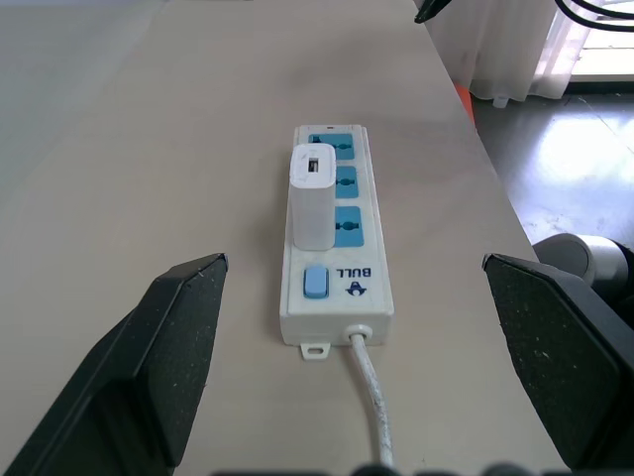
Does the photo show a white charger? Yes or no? Yes.
